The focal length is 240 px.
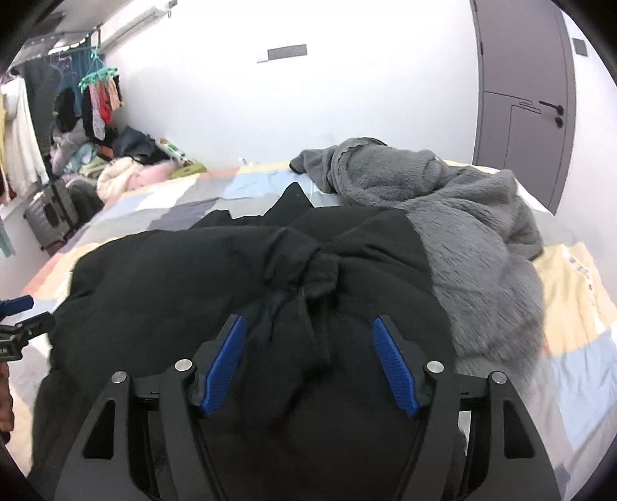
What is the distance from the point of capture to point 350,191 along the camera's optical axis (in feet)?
1.33

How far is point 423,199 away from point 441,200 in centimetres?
2.7

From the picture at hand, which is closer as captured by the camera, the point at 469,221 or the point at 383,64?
the point at 469,221

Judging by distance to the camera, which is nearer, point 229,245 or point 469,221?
point 229,245

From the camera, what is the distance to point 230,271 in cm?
15.7

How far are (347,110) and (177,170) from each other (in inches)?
50.65

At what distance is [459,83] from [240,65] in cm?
150.8

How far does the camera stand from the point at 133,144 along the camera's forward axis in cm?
130.0

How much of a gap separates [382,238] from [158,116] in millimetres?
2026

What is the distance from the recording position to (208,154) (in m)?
1.59

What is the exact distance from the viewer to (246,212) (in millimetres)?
510

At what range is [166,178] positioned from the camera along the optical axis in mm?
1433

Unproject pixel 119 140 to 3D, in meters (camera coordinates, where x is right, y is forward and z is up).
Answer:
(-1.458, 1.247, 0.908)

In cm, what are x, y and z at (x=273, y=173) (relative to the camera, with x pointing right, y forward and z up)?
(-9.6, 66.6, 24.7)

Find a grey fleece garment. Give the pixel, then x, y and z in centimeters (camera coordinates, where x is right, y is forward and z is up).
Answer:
(455, 216), at (18.2, 24.5, 5.0)

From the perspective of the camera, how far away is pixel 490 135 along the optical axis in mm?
1085

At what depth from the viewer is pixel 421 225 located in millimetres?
257

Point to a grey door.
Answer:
(525, 96)

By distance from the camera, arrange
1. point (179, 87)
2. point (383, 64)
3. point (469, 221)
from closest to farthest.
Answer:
point (469, 221) → point (383, 64) → point (179, 87)

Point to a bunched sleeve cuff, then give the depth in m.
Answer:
(314, 270), 0.157 m
